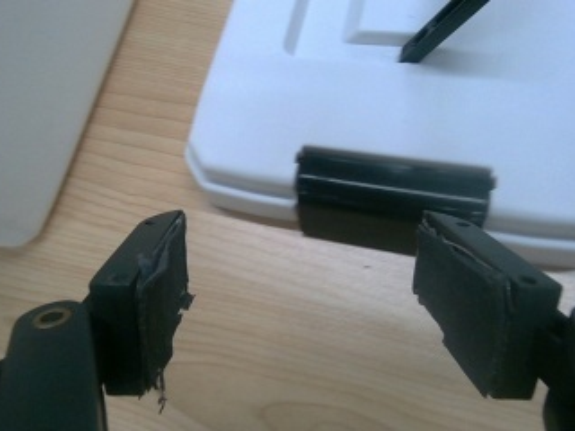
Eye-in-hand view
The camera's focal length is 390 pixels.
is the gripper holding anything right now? no, it's empty
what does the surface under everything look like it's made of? light wood or wood-look laminate
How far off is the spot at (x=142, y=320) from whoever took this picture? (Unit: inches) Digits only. 2.7
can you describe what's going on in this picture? an open gripper with two dark fingers is hovering over a light wood-grain surface. in front of it is a white case-like object with a black latch-like piece on its edge and a thin black bar on top. part of another pale, flat object with a rounded corner shows on the left.
